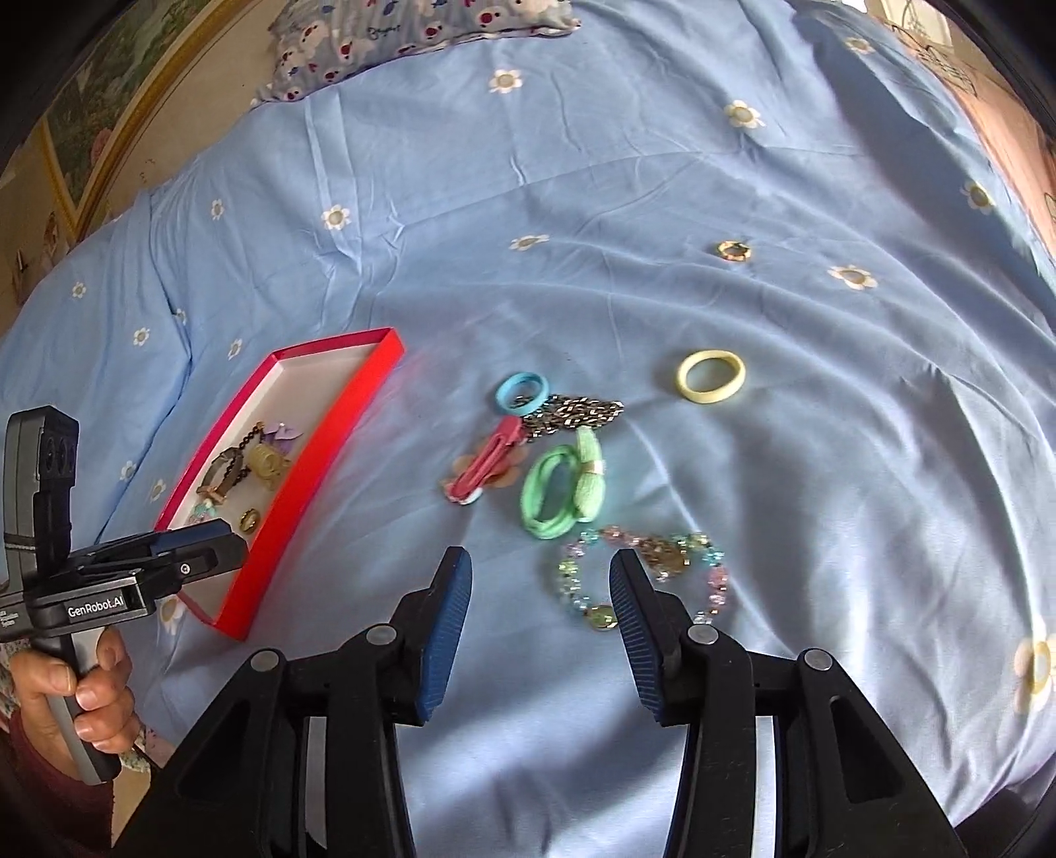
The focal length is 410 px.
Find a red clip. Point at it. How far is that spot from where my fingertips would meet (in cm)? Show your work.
Where the fingertips would meet: pixel (539, 565), depth ≈ 12.9 cm
Red clip: pixel (507, 433), depth ≈ 22.6 cm
Forward = object depth - fingertip depth = 22.6 - 12.9 = 9.7 cm
Right of the fingertips ≈ -1.7 cm
Down from the fingertips ≈ -4.8 cm
Total distance = sqrt(forward^2 + right^2 + down^2) = sqrt(9.7^2 + (-1.7)^2 + (-4.8)^2) = 11.0 cm
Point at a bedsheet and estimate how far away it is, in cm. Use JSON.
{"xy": [522, 204], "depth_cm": 44.3}
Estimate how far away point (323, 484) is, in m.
0.262
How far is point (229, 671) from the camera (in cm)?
17.1
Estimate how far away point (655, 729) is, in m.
0.109
